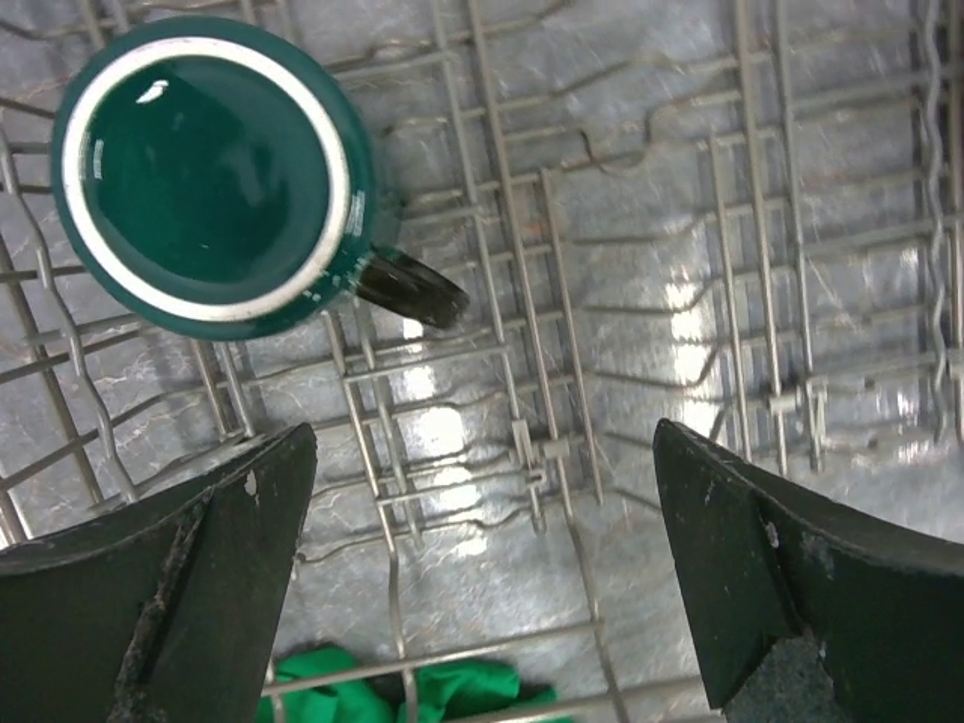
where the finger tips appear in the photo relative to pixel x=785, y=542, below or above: above
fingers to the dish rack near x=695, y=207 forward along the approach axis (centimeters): 13
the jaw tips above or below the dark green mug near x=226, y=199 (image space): below
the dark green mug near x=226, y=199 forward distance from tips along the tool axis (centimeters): 5
